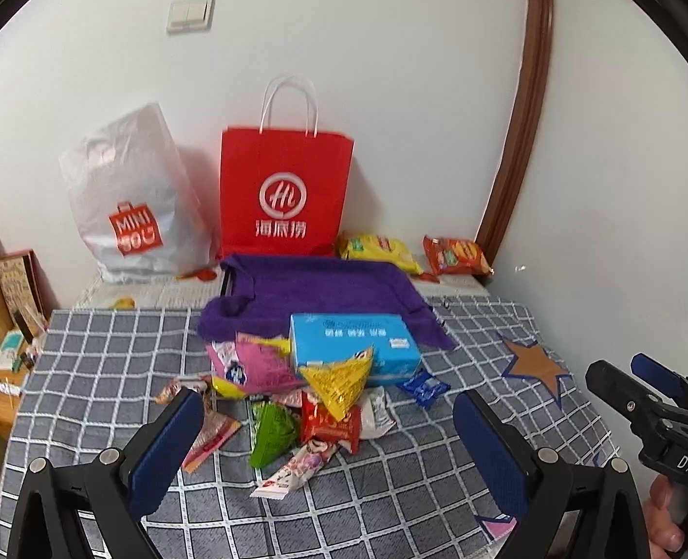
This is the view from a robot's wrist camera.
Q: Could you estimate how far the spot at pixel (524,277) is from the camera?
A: About 69.2 cm
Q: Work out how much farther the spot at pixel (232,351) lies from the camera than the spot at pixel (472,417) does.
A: About 21.2 cm
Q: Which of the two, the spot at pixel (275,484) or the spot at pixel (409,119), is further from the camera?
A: The spot at pixel (409,119)
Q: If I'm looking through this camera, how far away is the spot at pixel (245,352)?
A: About 29.9 cm
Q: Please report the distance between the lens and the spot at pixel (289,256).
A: About 57.2 cm
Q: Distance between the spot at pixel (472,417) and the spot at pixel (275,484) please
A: About 19.3 cm
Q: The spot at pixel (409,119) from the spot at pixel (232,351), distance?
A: About 58.9 cm
